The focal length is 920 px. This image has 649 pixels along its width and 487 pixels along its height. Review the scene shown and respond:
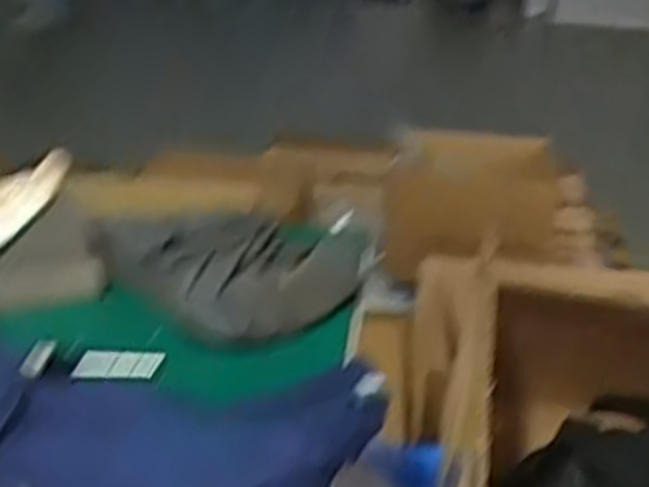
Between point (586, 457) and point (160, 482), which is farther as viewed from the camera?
point (586, 457)

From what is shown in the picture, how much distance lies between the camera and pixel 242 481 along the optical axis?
1.329 feet

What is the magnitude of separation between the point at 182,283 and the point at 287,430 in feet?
0.457

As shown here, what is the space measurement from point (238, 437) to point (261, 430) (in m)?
0.012

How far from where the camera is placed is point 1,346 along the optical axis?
0.510 m

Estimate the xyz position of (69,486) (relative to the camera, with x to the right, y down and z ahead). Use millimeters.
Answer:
(-111, 107, 407)

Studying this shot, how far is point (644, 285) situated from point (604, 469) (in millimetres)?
376

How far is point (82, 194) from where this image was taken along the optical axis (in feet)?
4.035

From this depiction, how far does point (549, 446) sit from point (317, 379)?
0.966ft

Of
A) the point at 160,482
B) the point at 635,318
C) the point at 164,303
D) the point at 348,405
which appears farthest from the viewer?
the point at 635,318

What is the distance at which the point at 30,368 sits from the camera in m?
0.444

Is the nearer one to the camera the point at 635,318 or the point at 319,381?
the point at 319,381

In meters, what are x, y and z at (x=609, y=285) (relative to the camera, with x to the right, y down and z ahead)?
(0.318, 0.046, 1.005)

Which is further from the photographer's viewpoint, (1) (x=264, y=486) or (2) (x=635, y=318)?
(2) (x=635, y=318)

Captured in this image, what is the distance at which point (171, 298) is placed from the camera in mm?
547

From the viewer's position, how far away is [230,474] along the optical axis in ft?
1.343

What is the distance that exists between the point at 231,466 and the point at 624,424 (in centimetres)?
47.1

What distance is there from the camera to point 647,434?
686 mm

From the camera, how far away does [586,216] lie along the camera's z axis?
6.587 feet

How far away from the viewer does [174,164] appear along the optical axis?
162.9 centimetres

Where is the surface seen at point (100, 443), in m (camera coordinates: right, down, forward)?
(-0.103, 0.093, 0.430)

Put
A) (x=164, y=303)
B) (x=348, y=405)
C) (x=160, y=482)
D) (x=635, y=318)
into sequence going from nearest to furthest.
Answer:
1. (x=160, y=482)
2. (x=348, y=405)
3. (x=164, y=303)
4. (x=635, y=318)

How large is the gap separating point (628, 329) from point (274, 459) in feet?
1.227
